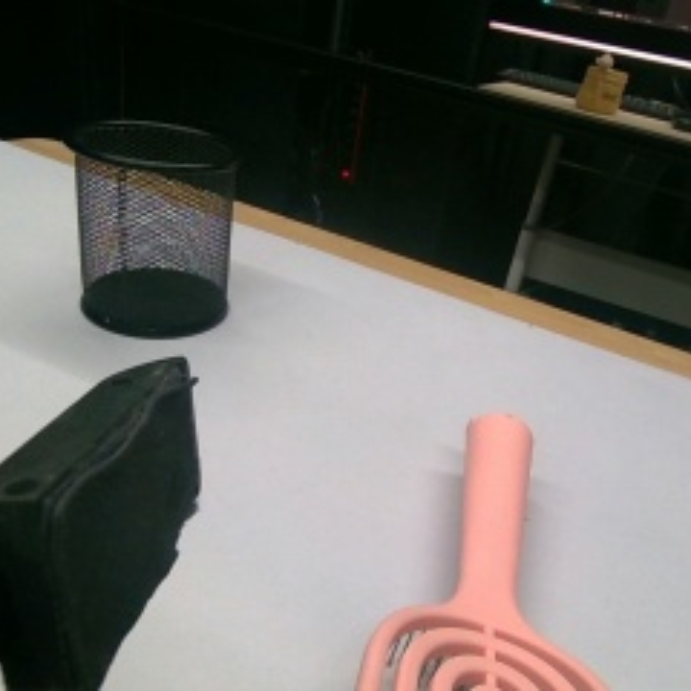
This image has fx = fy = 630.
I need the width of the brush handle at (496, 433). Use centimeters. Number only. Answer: 2.1
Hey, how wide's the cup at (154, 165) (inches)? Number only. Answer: 3.0
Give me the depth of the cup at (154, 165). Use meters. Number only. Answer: 0.299
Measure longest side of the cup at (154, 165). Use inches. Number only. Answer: 5.0
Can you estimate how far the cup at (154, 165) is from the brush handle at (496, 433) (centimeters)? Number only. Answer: 20.4
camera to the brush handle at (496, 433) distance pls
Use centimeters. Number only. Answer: 25.3
